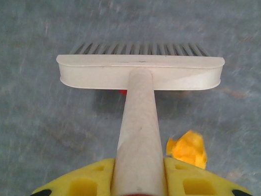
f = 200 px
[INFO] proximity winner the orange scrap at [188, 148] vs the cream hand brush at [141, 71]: cream hand brush
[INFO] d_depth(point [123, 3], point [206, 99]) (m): 0.05
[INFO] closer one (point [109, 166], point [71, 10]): point [109, 166]
